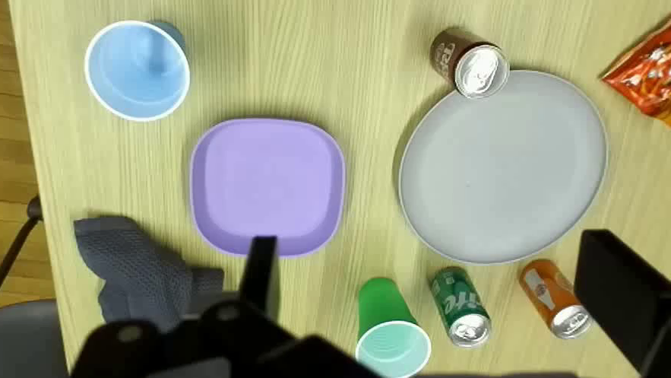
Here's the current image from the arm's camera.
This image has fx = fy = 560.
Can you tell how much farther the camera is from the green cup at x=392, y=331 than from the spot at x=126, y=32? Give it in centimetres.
About 13 cm
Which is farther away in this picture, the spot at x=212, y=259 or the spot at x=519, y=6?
The spot at x=212, y=259
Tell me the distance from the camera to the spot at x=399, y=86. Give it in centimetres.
About 65 cm
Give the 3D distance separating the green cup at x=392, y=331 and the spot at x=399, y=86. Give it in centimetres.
About 30 cm
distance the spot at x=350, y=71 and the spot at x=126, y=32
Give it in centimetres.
About 24 cm
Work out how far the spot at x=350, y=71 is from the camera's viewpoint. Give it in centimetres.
About 64 cm
